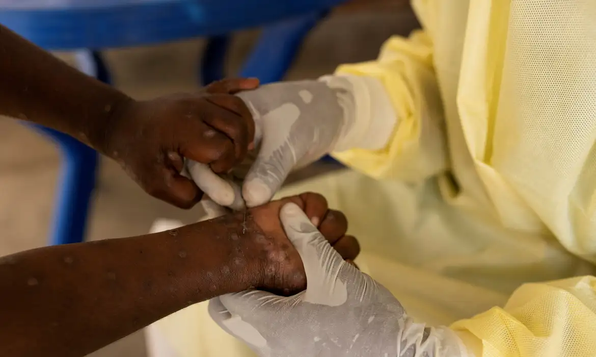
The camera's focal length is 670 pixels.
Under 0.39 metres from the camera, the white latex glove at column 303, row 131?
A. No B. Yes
A
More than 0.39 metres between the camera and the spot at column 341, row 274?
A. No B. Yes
B
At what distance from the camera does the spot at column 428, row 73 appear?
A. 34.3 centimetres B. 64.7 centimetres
B
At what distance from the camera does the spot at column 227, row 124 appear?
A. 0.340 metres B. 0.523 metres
B
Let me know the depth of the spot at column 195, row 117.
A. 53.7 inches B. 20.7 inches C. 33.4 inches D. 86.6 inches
B
